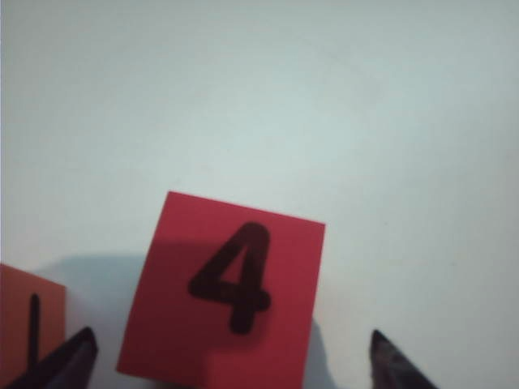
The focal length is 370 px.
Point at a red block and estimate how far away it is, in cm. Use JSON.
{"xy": [220, 319], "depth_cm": 9.9}
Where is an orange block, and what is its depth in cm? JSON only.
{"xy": [31, 299], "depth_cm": 11.7}
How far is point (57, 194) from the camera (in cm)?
15.9
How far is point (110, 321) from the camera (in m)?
0.143
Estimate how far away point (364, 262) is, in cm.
16.1
